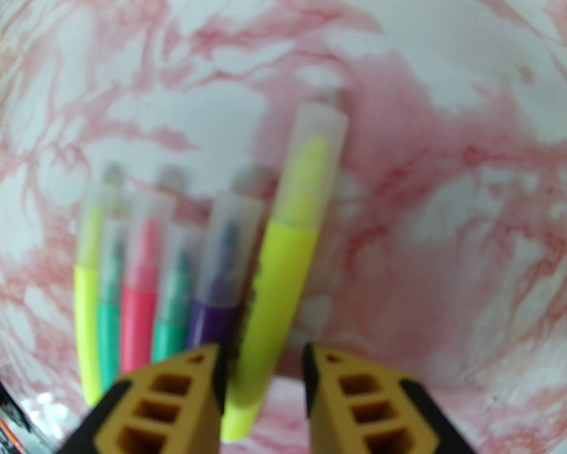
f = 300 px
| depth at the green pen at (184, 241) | 3.9 in. |
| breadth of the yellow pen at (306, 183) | 0.6 in. |
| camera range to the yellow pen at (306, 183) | 3.2 in. |
